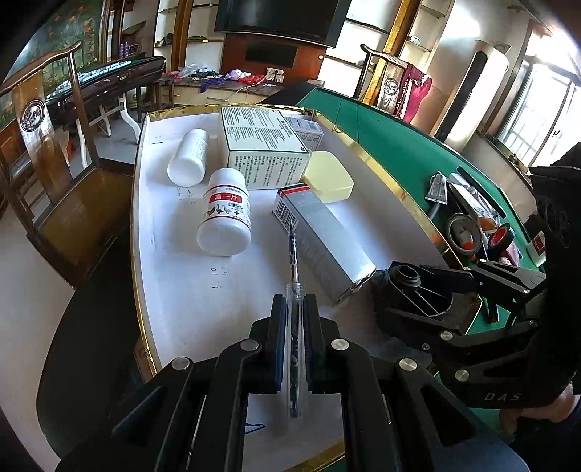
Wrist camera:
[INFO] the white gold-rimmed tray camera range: 126 mm
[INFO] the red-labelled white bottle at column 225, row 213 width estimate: 28 mm
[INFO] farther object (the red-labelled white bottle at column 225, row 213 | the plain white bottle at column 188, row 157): the plain white bottle
